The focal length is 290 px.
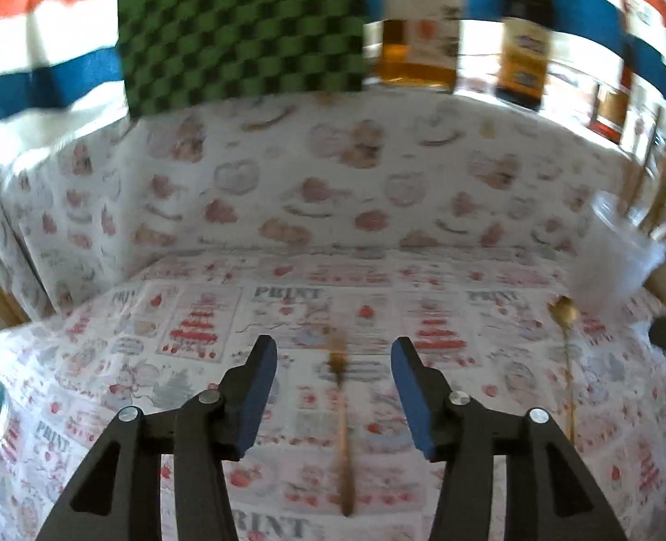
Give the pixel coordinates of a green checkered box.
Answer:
(240, 34)

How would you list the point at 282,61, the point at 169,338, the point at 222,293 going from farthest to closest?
the point at 222,293 → the point at 169,338 → the point at 282,61

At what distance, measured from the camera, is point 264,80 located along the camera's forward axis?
14.7 cm

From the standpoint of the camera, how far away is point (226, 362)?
171 mm

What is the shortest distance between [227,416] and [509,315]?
219mm

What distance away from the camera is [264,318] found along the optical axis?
0.659 ft

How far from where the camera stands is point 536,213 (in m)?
0.24

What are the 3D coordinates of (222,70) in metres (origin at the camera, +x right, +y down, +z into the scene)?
(-0.070, -0.126, 0.138)

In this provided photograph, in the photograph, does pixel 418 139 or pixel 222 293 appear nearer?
pixel 418 139

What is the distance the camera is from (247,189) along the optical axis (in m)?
0.21

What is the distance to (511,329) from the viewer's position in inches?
7.44

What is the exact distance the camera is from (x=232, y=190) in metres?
0.21

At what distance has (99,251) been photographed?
241mm

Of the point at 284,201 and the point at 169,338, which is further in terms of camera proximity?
the point at 284,201

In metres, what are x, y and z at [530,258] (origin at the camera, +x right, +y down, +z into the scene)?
(0.216, -0.013, 0.259)

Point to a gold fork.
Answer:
(343, 428)

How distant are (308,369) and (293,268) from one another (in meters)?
0.10

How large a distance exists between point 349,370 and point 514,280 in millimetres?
182

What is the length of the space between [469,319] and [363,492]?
0.14 metres
